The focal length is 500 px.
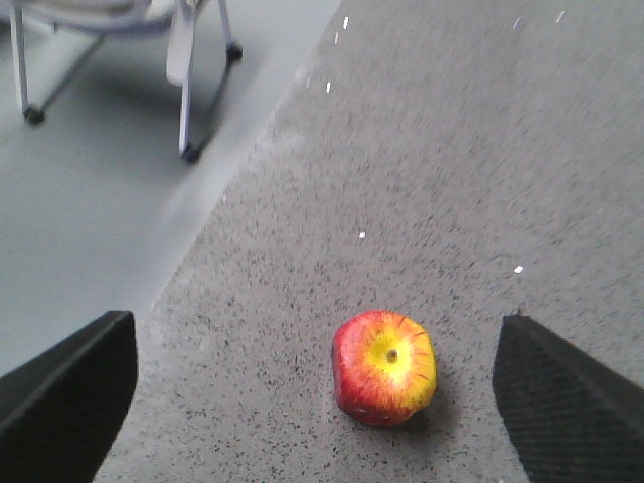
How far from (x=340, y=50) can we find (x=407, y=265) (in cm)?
29.2

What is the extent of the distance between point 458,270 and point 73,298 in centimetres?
113.3

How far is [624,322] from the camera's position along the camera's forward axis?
418 millimetres

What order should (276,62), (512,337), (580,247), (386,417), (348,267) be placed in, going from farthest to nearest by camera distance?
(276,62) > (580,247) > (348,267) > (386,417) > (512,337)

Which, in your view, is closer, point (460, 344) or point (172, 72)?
point (460, 344)

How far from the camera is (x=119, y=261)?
1339 mm

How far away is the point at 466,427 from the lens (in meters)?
0.36

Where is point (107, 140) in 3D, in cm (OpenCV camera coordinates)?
(-66.6, -26.8, 156.1)

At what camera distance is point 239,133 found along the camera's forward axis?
1637mm

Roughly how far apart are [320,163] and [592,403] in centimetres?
41.8

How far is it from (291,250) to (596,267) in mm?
273

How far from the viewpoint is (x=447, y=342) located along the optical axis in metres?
0.39

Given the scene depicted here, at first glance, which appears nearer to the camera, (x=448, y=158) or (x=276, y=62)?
(x=448, y=158)

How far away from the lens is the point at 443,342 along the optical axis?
394 mm

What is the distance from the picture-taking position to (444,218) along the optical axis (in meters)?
0.46

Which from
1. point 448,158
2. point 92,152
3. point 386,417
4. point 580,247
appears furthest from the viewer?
point 92,152

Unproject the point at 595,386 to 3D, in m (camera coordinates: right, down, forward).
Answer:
(0.045, 0.027, 0.083)

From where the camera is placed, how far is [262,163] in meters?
0.48

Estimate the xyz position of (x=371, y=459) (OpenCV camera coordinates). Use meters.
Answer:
(0.035, 0.160, 0.342)

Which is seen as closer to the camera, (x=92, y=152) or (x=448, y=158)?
(x=448, y=158)

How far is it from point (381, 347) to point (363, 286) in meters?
0.10

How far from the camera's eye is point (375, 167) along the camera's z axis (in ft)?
1.61

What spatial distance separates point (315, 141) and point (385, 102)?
10.1 centimetres
